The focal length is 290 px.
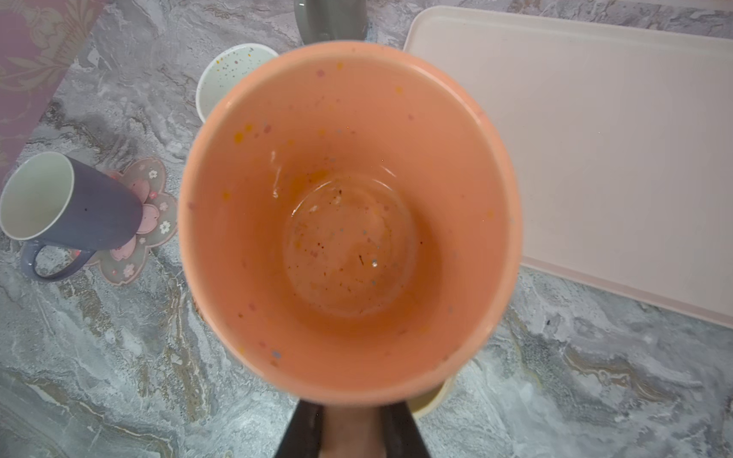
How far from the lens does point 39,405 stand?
1.029ft

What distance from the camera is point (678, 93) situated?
1.025 ft

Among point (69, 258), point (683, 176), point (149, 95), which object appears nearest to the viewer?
point (683, 176)

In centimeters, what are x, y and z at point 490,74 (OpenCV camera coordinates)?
(14.2, -16.9, 34.2)

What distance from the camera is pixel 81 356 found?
32.1cm

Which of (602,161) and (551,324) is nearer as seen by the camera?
(551,324)

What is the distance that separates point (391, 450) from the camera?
0.063 m

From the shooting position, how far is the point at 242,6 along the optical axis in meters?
0.418

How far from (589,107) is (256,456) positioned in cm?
47.8

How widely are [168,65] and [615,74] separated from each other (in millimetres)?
570

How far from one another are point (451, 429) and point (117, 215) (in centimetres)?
40.7

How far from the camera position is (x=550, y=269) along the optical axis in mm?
288

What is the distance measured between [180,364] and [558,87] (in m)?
0.503

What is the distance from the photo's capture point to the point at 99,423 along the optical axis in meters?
0.302

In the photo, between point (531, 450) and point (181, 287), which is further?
point (181, 287)

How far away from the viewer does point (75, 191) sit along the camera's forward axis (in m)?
0.268

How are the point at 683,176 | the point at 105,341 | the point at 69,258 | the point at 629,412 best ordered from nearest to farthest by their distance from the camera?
1. the point at 629,412
2. the point at 683,176
3. the point at 105,341
4. the point at 69,258

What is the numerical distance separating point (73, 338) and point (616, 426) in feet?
1.851

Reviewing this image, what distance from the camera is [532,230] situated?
0.978ft

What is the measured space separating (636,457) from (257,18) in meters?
0.619

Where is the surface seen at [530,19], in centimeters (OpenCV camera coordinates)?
(18.9, -22.7, 34.2)

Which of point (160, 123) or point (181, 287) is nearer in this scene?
point (181, 287)

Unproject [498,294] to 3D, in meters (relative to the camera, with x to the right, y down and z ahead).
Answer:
(0.031, 0.015, 0.071)
